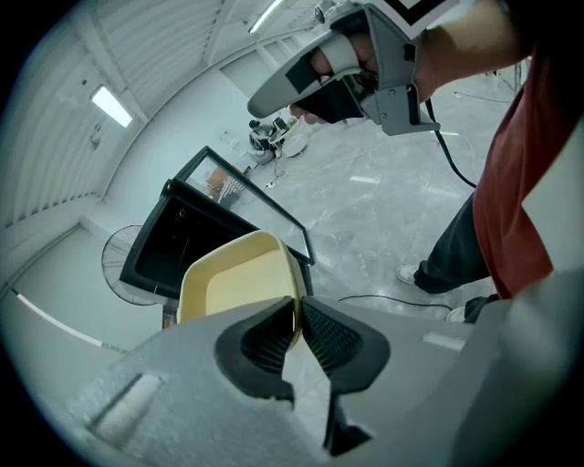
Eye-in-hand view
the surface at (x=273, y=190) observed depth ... 2.08 m
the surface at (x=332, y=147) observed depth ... 1.72 m
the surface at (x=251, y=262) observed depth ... 0.16 m
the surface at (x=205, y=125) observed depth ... 2.32 m
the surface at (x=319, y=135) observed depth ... 2.10 m
